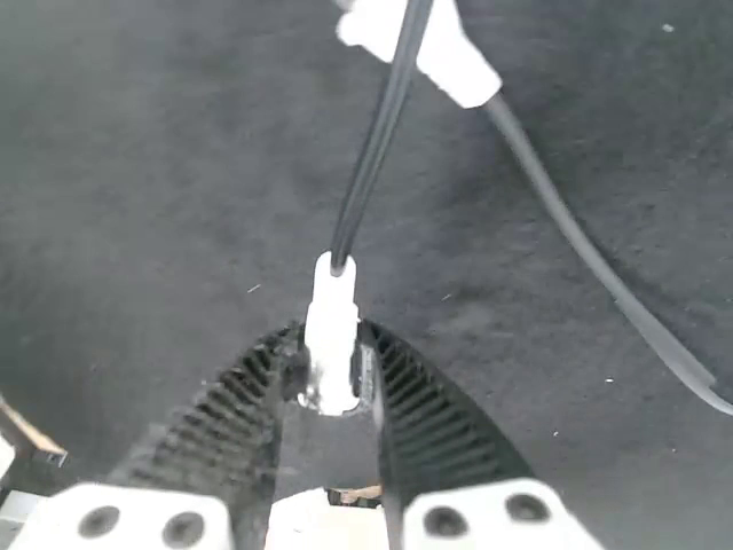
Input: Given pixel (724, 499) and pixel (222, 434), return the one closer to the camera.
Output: Pixel (222, 434)
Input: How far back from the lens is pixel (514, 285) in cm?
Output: About 18.2 centimeters
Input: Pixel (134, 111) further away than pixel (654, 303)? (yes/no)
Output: No
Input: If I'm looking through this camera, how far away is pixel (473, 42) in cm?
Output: About 13.5 centimeters
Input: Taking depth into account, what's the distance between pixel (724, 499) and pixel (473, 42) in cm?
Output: About 25.5 centimeters
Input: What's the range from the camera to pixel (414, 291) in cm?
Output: About 18.7 centimeters
